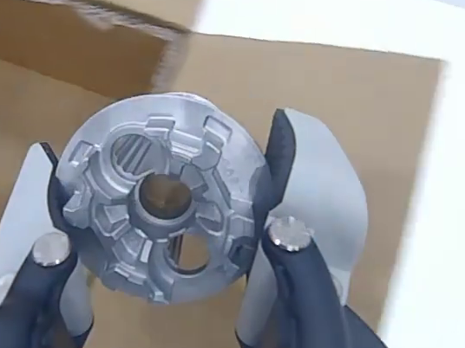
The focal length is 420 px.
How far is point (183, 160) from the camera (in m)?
0.112
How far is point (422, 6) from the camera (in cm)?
40.5
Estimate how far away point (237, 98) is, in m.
0.204
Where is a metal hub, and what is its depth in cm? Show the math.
Location: (108, 162)
Edge pixels: (147, 299), (166, 93)
Size in the image = √((166 - 147)² + (299 - 93)²) = 207 px
Actual size ≈ 5.9 cm
Distance from the camera = focal length · actual size / size in the image = 420 · 5.9 / 207 = 12.0 cm
